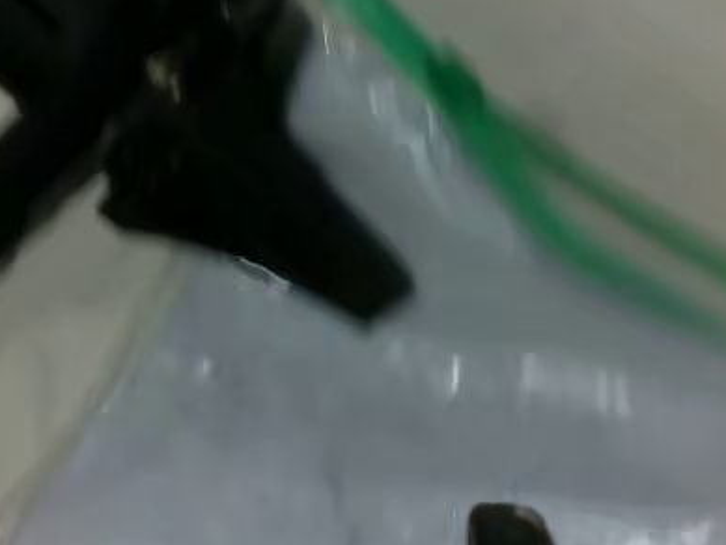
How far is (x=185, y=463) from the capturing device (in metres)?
0.390

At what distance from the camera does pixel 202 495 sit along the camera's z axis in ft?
1.255

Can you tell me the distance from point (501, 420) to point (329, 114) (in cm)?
14.3

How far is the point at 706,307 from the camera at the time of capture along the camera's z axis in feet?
1.155

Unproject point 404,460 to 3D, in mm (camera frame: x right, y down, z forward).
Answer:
(13, 60, 362)

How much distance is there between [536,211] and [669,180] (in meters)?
0.043

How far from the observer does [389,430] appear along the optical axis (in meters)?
0.369

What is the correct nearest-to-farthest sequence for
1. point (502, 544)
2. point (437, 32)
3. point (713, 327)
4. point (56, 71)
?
point (502, 544) → point (56, 71) → point (713, 327) → point (437, 32)

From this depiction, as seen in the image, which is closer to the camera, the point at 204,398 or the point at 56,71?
the point at 56,71

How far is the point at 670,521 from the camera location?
32.7 cm

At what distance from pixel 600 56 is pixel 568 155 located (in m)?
0.041

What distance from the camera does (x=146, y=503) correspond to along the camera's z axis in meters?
0.389

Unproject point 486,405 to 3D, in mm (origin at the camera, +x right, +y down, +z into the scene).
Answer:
(39, 42, 361)

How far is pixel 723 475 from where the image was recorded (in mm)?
328

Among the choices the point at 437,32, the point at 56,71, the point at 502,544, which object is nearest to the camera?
the point at 502,544

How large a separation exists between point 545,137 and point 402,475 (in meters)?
0.128

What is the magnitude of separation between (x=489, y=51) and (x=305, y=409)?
15.0 cm

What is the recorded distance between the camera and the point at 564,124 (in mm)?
398

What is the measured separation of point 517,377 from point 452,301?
0.119 feet

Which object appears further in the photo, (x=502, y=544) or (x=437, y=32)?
(x=437, y=32)

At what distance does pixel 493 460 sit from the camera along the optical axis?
0.352m

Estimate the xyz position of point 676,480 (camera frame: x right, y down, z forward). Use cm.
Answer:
(9.0, 6.0, 33.2)

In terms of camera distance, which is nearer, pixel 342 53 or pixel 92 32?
pixel 92 32
